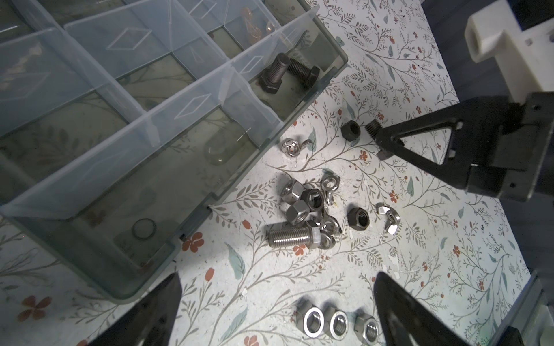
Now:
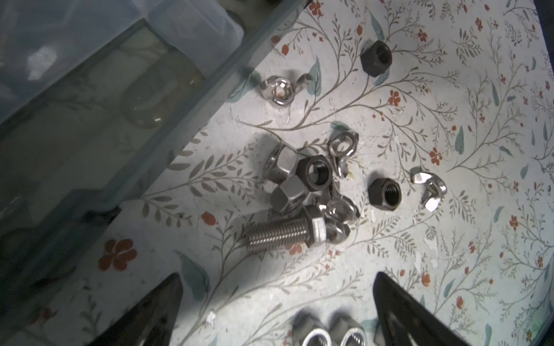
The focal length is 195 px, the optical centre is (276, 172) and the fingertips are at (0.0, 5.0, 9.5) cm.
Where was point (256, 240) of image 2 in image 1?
[277, 239]
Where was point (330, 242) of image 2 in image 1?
[323, 248]
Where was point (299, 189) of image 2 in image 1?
[304, 208]
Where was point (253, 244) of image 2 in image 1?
[275, 242]
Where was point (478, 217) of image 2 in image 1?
[428, 244]
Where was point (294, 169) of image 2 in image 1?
[300, 196]
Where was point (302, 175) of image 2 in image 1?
[305, 200]
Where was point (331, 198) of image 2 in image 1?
[323, 217]
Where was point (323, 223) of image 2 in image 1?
[319, 231]
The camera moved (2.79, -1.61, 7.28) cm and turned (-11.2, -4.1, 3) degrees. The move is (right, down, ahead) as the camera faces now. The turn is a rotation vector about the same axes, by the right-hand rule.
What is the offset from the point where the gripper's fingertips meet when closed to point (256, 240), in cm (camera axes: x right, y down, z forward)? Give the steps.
In image 1: (277, 239)
Lens distortion: small
Without the rotation = (277, 239) rotated by (11.2, 4.1, -3) degrees = (293, 198)
Shift in y = 198 − 240 = -42 px
Pixels from centre = 198 − 172 = 26 px
Depth = (focal length × move down − pixels from centre × move ahead) / shift = (195 × (-1.61) − 26 × 7.28) / (-42) = (-313.95 − 189.28) / (-42) = -503.23 / (-42) = 12.0 cm
Right of the camera ≈ -1.3 cm
Down from the camera ≈ 3.9 cm
Offset = (right, down, depth) − fingertips = (-1.3, 3.9, 12.0) − (0.0, 5.0, 9.5) = (-1.3, -1.1, 2.5) cm
Between the fingers? no
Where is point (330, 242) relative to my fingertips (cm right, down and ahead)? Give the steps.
In image 1: (323, 248)
Lens distortion: small
Without the rotation = (323, 248) rotated by (11.2, 4.1, -3) degrees = (338, 205)
Shift in y = 205 − 242 = -37 px
Pixels from centre = 205 − 172 = 33 px
Depth = (focal length × move down − pixels from centre × move ahead) / shift = (195 × (-1.61) − 33 × 7.28) / (-37) = (-313.95 − 240.24) / (-37) = -554.19 / (-37) = 15.0 cm
Right of the camera ≈ 4.2 cm
Down from the camera ≈ 5.1 cm
Offset = (right, down, depth) − fingertips = (4.2, 5.1, 15.0) − (0.0, 5.0, 9.5) = (4.2, 0.1, 5.5) cm
Between the fingers? no
